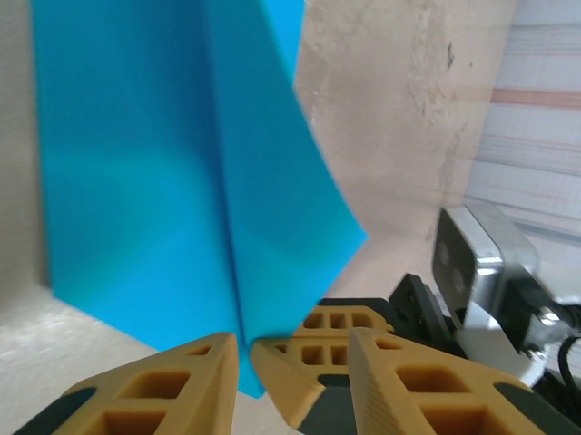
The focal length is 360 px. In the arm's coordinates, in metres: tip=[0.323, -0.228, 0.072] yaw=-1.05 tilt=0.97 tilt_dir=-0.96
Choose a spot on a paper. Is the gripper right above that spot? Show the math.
Paper: at (201, 221)
Where the gripper would land: (161, 280)
Gap right in the picture ≈ 0.017 m
Gap up in the picture ≈ 0.017 m
Picture right, in the arm's axes = (cos(yaw), sin(yaw)) = (cos(-1.05), sin(-1.05)) = (0.498, -0.867)
Picture up, in the arm's axes = (-sin(yaw), cos(yaw)) = (0.867, 0.498)
Move = gap right × picture right + gap up × picture up = 0.017 × (0.498, -0.867) + 0.017 × (0.867, 0.498) = (0.023, -0.006) m
Target = tip + move = (0.323, -0.228) + (0.023, -0.006) = (0.346, -0.234) m
Distance to move = √(0.023² + (-0.006)²) = 0.024 m
Lined up (within 0.02 m)? 0.024 ≥ 0.02, so no
